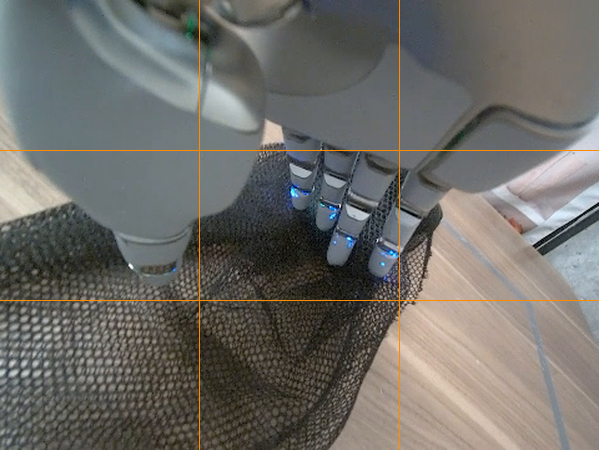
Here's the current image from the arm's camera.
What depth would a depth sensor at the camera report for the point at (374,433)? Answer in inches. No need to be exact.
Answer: roughly 8 inches
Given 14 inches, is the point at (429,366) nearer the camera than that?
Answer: yes
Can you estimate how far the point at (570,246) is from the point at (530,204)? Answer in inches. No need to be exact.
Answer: roughly 9 inches
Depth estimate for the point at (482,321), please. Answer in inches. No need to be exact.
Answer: roughly 14 inches
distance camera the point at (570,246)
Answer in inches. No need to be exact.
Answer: roughly 27 inches
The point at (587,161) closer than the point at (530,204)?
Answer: yes
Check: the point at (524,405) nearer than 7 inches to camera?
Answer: no
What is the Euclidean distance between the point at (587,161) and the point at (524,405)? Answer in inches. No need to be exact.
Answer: roughly 20 inches
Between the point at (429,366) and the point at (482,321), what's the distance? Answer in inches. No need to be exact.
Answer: roughly 6 inches
